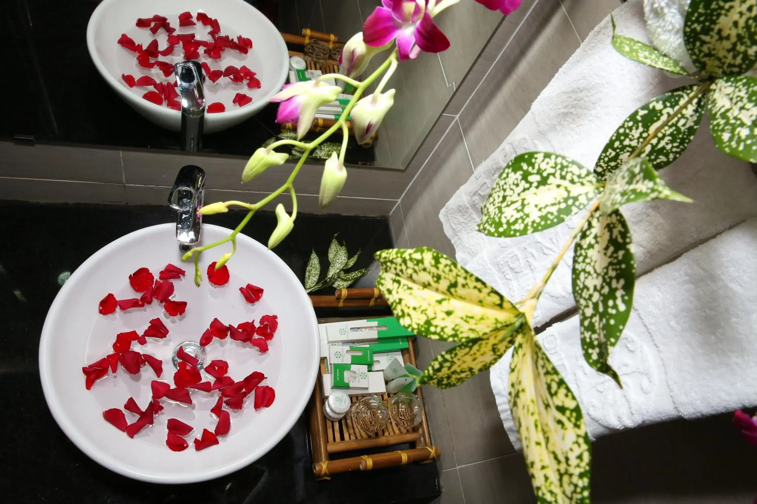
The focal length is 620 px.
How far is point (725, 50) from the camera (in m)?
0.494
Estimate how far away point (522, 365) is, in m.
0.459
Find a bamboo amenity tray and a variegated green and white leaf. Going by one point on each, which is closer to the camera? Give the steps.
Bamboo amenity tray: at (361, 440), depth ≈ 94.8 cm
Variegated green and white leaf: at (602, 285), depth ≈ 44.9 cm
Compare the depths: 44.9 < 94.8
Closer: variegated green and white leaf
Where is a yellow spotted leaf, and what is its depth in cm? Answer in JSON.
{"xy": [440, 295], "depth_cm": 47.9}
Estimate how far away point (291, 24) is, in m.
0.935
